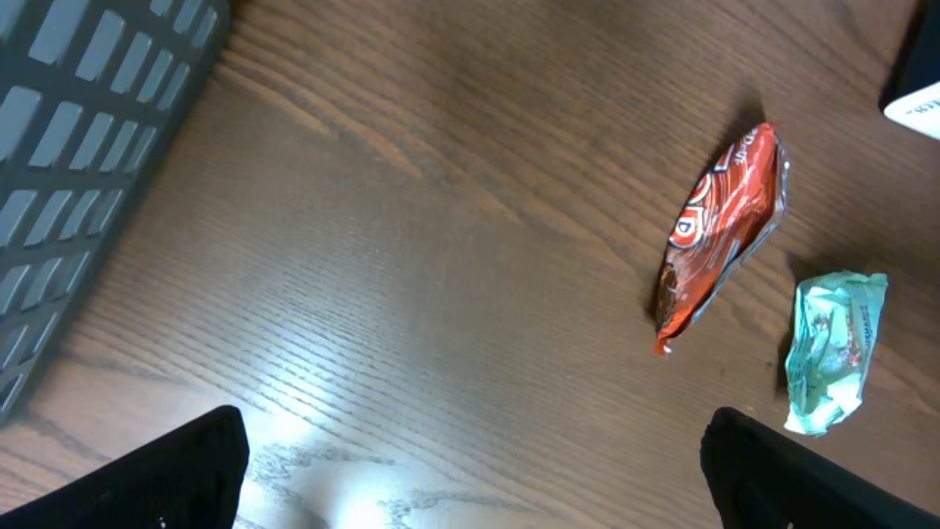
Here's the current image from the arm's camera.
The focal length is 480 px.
the mint-green pouch @ (840, 299) side relative to gripper (left/right): right
lateral gap to the orange-red snack wrapper @ (732, 212): right by 17.2 cm
range to the mint-green pouch @ (840, 299): 31.1 cm
